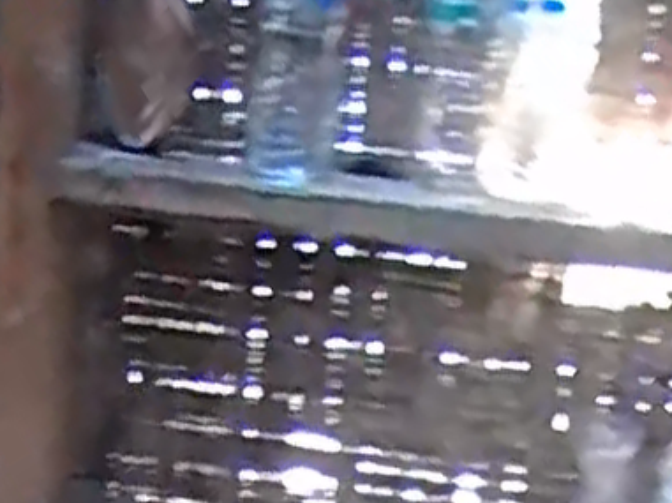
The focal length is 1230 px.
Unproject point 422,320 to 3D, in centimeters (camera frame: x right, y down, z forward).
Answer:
(7.5, 5.9, 106.5)

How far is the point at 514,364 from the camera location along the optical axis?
3.506 ft

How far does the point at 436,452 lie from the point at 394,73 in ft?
1.092

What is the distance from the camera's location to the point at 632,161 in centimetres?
101.4

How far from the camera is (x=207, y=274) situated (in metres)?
1.037

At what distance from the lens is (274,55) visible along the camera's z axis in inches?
37.25

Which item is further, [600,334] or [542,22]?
[600,334]

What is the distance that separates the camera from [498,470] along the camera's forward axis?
1079 millimetres

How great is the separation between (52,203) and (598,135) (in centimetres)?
44.3

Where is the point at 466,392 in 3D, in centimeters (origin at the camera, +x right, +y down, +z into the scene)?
(11.3, 12.2, 107.0)

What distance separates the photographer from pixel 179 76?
41.08 inches

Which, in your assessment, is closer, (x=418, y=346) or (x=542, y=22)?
(x=542, y=22)

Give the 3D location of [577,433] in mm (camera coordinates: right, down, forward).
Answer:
(209, 157, 1067)

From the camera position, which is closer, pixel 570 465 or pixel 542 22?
pixel 542 22

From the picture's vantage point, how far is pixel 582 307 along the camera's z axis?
3.427 feet

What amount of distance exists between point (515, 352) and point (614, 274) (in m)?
0.108

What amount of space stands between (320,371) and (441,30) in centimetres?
31.5

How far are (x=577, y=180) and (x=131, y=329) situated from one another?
0.397m

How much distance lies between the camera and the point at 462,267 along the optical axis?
1055 millimetres

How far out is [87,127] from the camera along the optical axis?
1007mm

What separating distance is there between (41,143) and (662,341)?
547 mm
